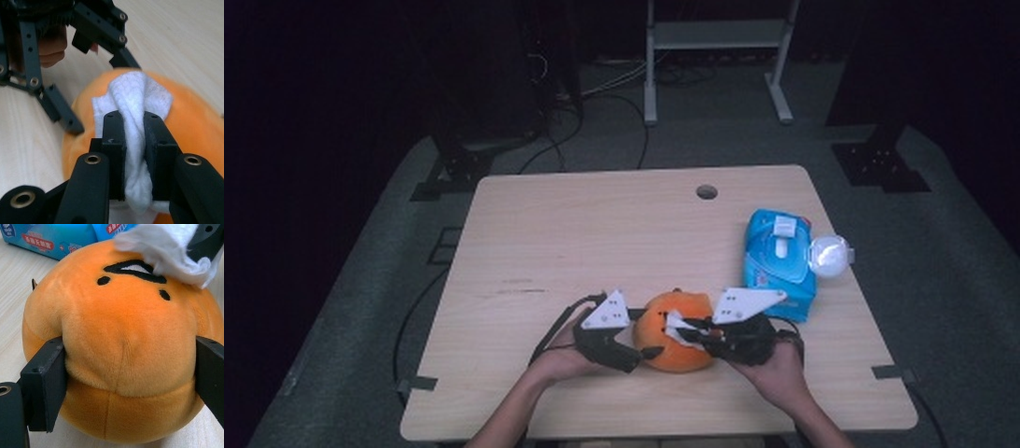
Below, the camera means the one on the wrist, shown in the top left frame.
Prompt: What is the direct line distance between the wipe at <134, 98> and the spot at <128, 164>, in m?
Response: 0.038

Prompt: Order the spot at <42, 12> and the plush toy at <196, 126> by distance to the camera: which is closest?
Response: plush toy at <196, 126>

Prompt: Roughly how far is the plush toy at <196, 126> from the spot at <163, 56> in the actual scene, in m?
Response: 0.233

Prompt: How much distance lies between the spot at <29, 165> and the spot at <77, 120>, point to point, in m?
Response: 0.105

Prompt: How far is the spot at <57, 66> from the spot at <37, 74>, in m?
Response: 0.158

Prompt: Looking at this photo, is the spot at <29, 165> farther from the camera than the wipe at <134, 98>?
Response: yes

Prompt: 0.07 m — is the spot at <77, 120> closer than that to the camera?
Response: no

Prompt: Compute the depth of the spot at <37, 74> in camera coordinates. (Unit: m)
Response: 0.138

